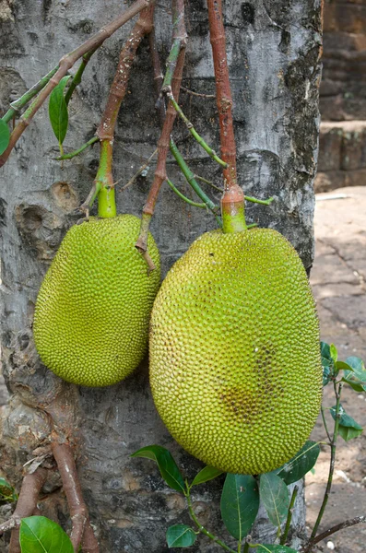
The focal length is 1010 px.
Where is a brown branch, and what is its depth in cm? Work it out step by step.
Position in the image: (123, 74)
Edges: (100, 139), (152, 5)
Apparent span = sqrt((152 - 100)^2 + (139 - 5)^2) = 144 px
Actual span: about 21.4 cm
Distance = focal length * actual span / apparent span = 1010 * 21.4 / 144 = 150.1 cm
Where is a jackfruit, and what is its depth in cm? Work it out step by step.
Position in the image: (238, 352)
Edges: (232, 234), (242, 472)
Apparent span = sqrt((242 - 232)^2 + (472 - 234)^2) = 238 px
Actual span: about 34.1 cm
Distance = focal length * actual span / apparent span = 1010 * 34.1 / 238 = 144.7 cm
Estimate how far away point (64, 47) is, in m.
1.612
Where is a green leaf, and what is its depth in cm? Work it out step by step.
Position in the image: (59, 111)
Edges: (59, 143), (64, 76)
Apparent span = sqrt((64 - 59)^2 + (143 - 76)^2) = 67 px
Actual span: about 9.9 cm
Distance = focal length * actual span / apparent span = 1010 * 9.9 / 67 = 149.2 cm
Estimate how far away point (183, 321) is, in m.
1.449
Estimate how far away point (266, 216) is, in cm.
172.0
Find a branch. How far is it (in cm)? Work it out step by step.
Position in the image: (111, 118)
Edges: (100, 216), (144, 9)
Apparent span = sqrt((144 - 100)^2 + (216 - 9)^2) = 212 px
Actual span: about 31.9 cm
Distance = focal length * actual span / apparent span = 1010 * 31.9 / 212 = 152.0 cm
